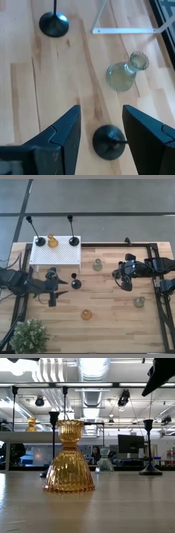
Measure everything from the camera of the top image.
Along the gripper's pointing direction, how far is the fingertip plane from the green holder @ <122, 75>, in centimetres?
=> around 22.3 cm
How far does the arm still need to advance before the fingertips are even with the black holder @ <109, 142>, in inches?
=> around 6.0 in
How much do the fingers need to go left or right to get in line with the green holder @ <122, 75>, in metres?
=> right: 0.058 m
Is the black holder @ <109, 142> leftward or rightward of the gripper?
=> right
